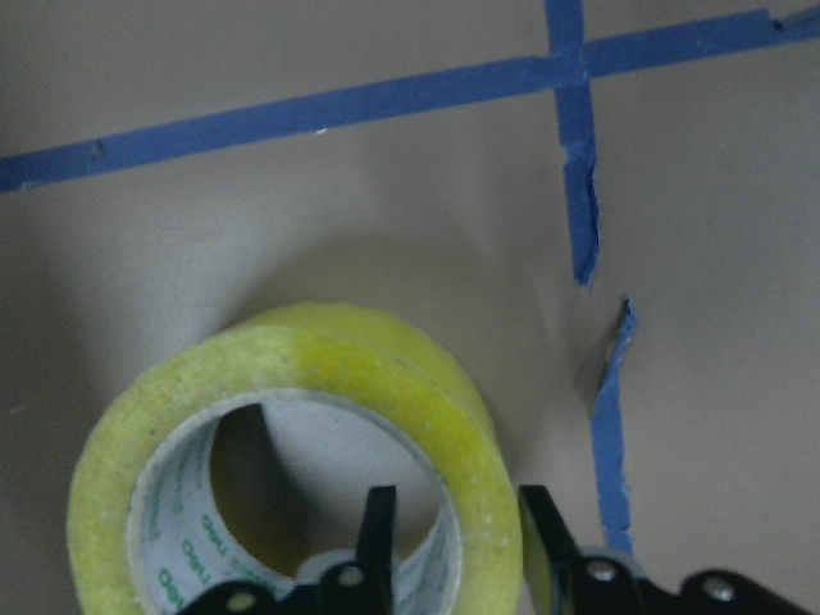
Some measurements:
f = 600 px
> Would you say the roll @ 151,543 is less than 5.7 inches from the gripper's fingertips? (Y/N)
Y.
